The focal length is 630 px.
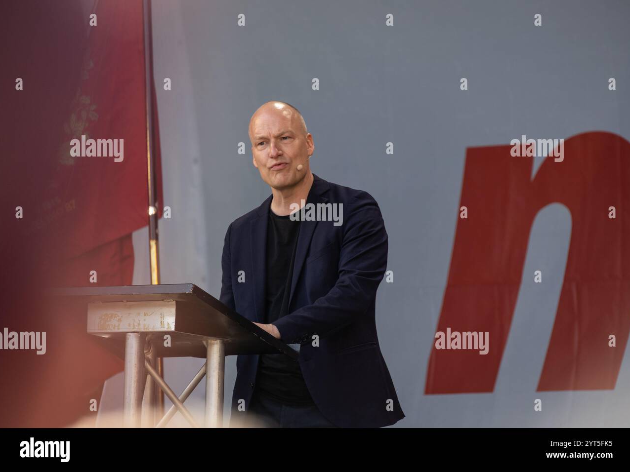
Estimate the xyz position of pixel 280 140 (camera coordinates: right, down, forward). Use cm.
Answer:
(-14, -40, 265)

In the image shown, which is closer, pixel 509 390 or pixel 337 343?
pixel 337 343

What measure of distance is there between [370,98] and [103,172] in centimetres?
155

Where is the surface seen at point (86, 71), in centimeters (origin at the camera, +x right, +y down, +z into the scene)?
(-129, -93, 358)

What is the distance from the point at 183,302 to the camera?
1461mm

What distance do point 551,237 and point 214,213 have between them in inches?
73.0

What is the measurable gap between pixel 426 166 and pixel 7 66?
240cm

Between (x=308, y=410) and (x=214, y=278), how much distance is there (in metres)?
1.36

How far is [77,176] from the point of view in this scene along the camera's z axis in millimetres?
3506

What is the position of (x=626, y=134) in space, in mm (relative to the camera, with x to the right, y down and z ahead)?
(1725, -565, 3497)

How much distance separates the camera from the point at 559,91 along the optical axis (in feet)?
11.6

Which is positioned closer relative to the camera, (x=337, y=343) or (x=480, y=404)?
(x=337, y=343)

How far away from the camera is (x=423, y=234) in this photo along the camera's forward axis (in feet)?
11.3

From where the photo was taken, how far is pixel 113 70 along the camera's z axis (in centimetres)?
362

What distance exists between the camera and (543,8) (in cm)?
361

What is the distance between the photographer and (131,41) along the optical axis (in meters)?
3.64

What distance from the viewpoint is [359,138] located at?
11.5 feet

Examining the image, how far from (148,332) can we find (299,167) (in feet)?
4.30

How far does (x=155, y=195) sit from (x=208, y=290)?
2.00ft

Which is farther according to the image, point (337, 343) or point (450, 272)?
point (450, 272)

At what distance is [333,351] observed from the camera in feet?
7.63
